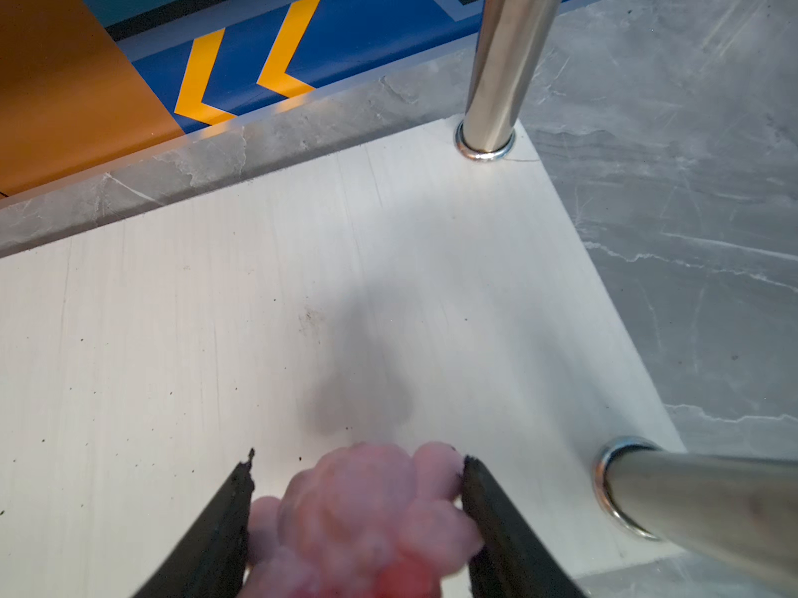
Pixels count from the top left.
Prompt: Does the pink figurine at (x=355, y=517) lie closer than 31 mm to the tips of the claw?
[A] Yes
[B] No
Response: [A]

